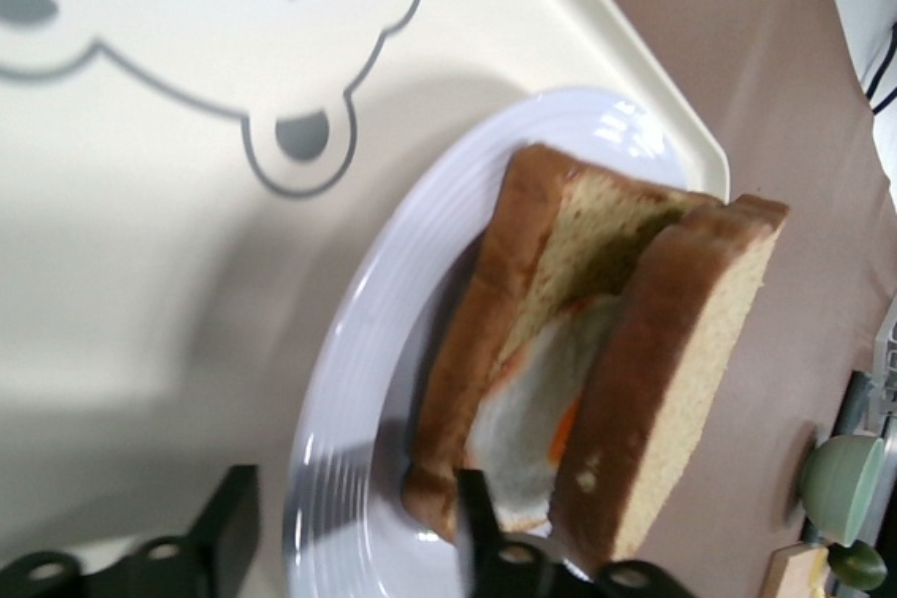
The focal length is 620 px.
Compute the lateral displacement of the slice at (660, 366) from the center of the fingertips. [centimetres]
7.3 cm right

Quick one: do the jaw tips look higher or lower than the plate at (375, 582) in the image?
higher

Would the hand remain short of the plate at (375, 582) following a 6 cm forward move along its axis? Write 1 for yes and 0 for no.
0

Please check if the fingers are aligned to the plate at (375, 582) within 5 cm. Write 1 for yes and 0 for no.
1

